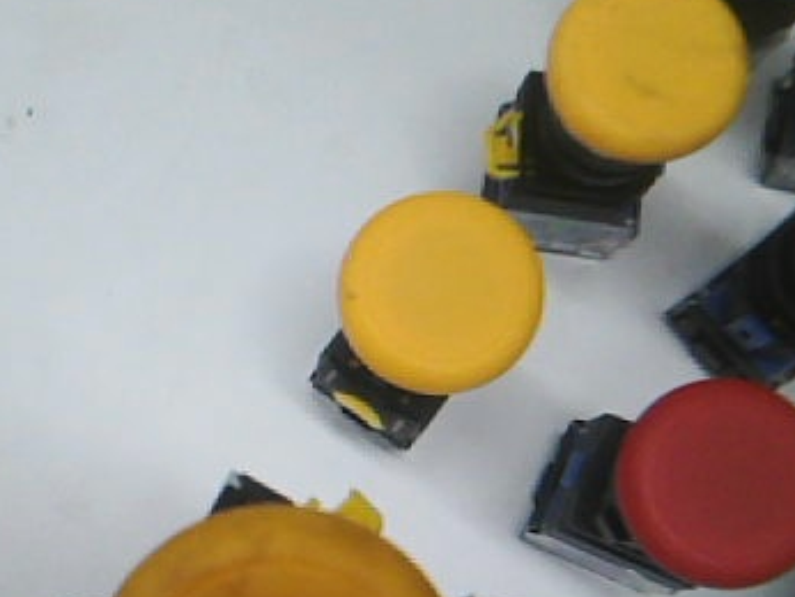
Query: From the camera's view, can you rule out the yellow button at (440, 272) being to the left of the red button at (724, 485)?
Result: No
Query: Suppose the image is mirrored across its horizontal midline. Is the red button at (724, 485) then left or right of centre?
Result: Right
